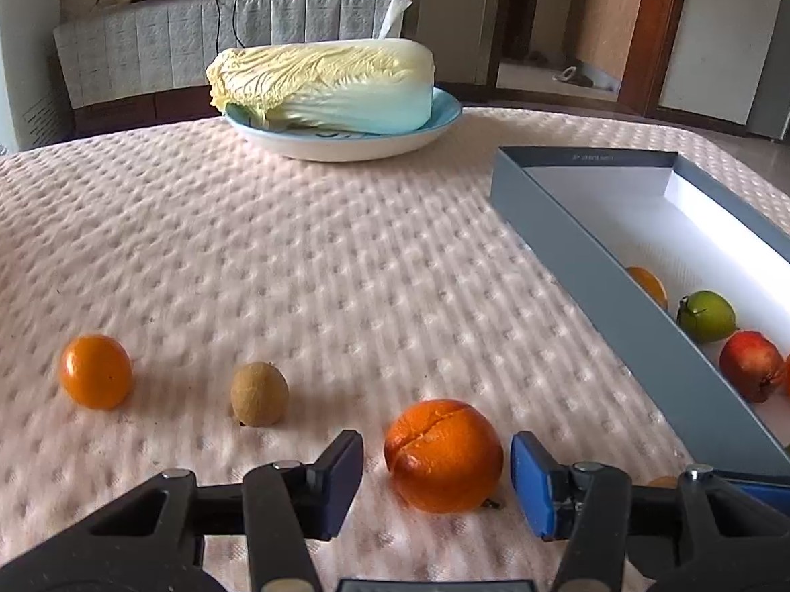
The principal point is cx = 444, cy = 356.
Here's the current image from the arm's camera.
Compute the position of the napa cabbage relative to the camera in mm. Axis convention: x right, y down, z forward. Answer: [-89, -192, 355]
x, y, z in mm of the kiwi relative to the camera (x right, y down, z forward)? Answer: [-64, 24, 173]
